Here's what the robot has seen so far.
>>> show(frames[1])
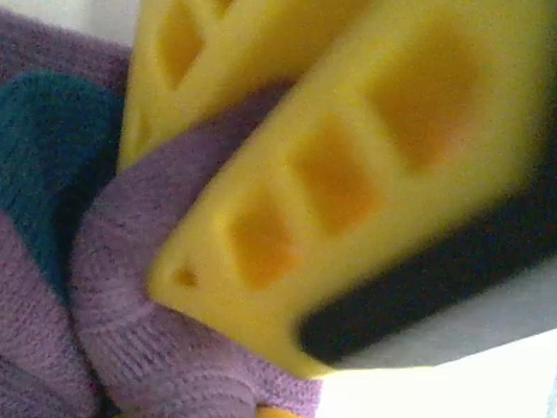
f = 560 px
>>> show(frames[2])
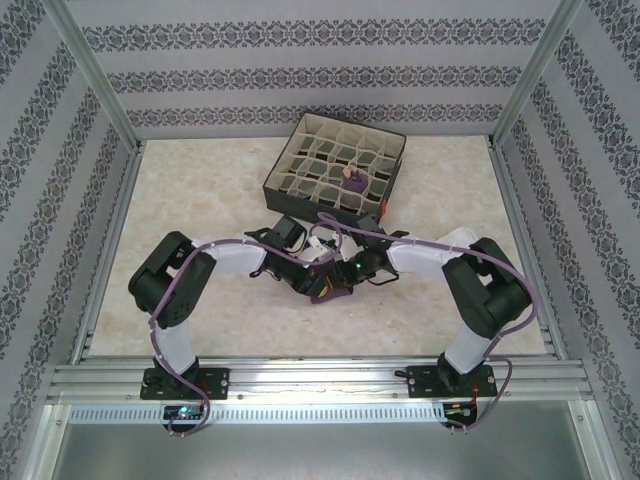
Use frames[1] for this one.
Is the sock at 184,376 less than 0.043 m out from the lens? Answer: No.
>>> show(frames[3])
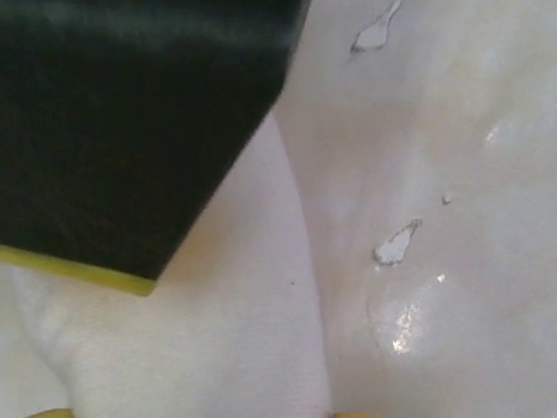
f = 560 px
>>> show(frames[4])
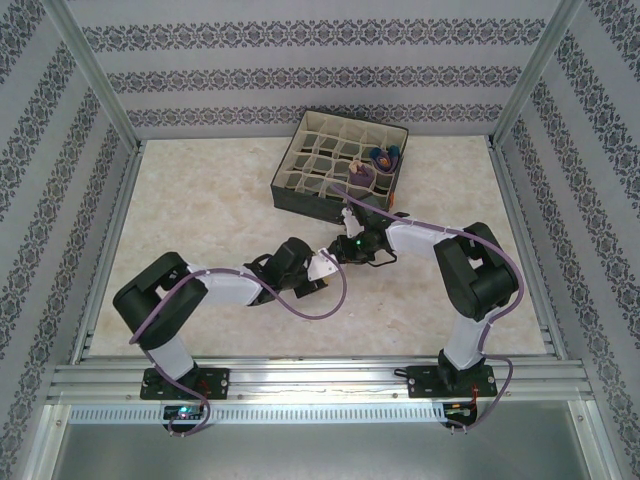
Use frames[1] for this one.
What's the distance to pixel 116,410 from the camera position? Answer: 0.085 m.
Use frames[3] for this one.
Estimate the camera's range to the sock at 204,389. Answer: 0.086 m.
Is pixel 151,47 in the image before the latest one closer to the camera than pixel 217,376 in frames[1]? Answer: Yes.
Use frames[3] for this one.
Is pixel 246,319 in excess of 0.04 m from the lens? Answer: Yes.
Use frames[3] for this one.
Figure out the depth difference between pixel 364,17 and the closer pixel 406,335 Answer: 0.026 m.
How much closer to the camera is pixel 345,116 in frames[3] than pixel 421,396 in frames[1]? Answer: 0.036 m.
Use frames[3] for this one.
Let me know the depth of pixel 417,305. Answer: 0.115 m.
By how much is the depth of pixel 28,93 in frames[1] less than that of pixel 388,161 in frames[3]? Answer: 0.047 m.
